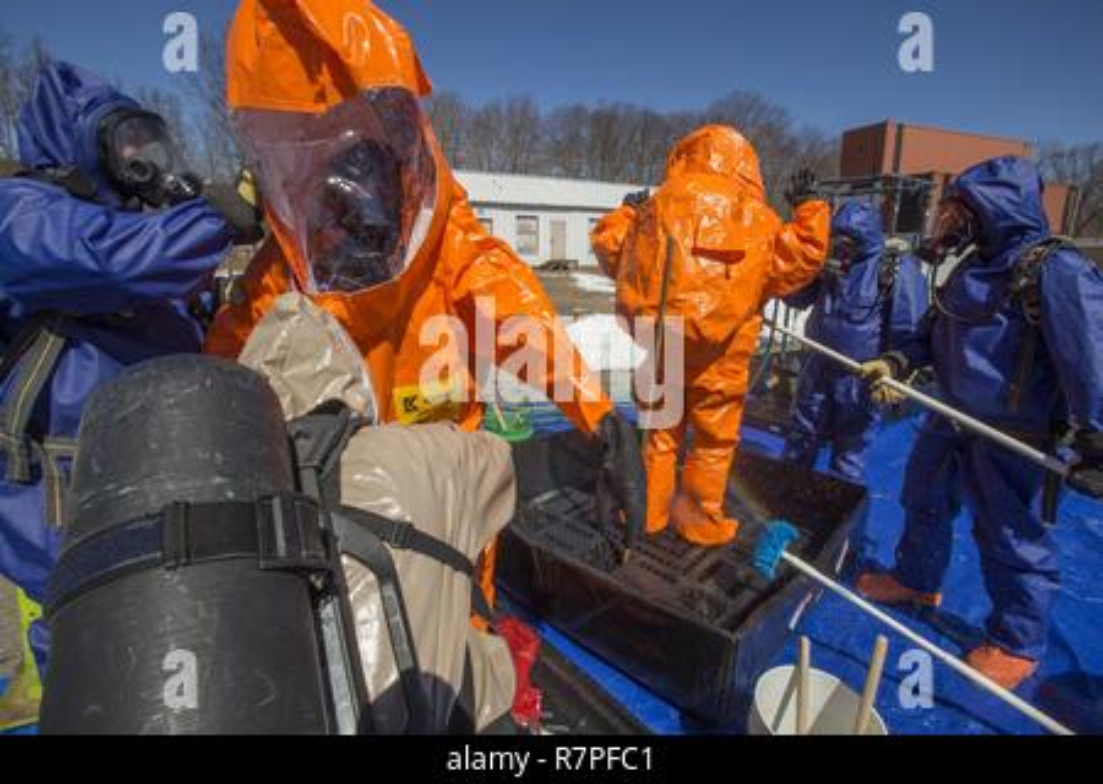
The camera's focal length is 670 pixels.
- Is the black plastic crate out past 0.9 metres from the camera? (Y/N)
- Y
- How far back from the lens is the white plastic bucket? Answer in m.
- 1.52 metres
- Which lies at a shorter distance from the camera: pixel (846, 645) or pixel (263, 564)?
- Pixel (263, 564)
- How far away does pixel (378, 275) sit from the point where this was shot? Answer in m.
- 1.34 metres
